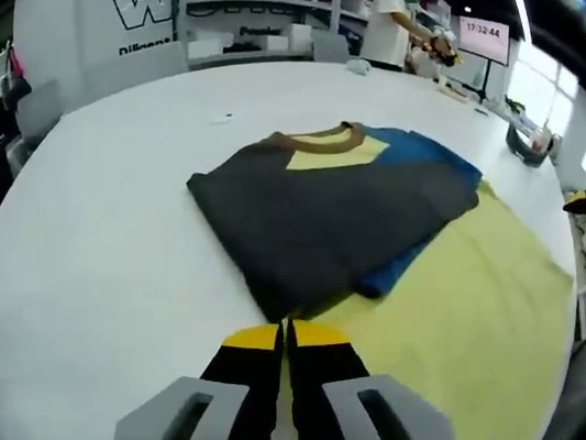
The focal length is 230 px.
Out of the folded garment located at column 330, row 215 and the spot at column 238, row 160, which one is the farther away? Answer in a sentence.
The spot at column 238, row 160 is further.
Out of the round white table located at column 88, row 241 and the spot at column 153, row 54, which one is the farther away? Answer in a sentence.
The spot at column 153, row 54 is further.
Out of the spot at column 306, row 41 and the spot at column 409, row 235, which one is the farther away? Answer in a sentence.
The spot at column 306, row 41 is further.
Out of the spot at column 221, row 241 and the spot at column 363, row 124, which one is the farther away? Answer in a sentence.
The spot at column 363, row 124 is further.
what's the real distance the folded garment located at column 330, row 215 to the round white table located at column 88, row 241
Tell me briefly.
Just about 0.216 m.
